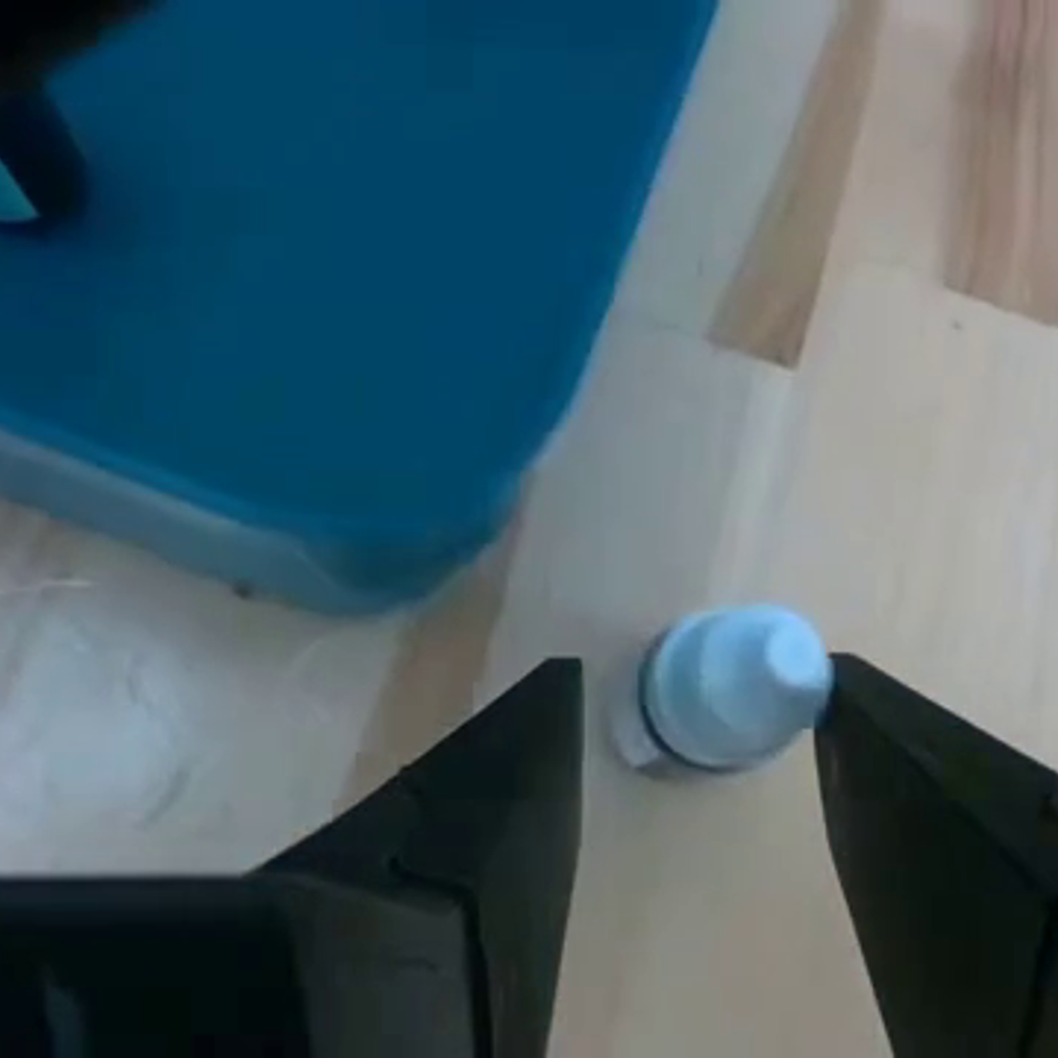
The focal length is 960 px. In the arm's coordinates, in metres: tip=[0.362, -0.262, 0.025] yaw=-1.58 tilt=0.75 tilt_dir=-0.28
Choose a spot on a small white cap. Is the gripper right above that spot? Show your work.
Small white cap: at (736, 680)
Spot straight below the gripper: (709, 704)
Gap right in the image ≈ 0.001 m
Gap up in the image ≈ 0.001 m
Image right, in the arm's axes = (cos(yaw), sin(yaw)) = (cos(-1.58), sin(-1.58)) = (-0.009, -1.000)
Image up, in the arm's axes = (-sin(yaw), cos(yaw)) = (1.000, -0.009)
Move = gap right · image right + gap up · image up = 0.001 · (-0.009, -1.000) + 0.001 · (1.000, -0.009) = (0.001, -0.001) m
Target = tip + move = (0.362, -0.262) + (0.001, -0.001) = (0.363, -0.263) m
Distance to move = √(0.001² + (-0.001)²) = 0.001 m
Lined up (within 0.02 m)? 0.001 < 0.02, so yes
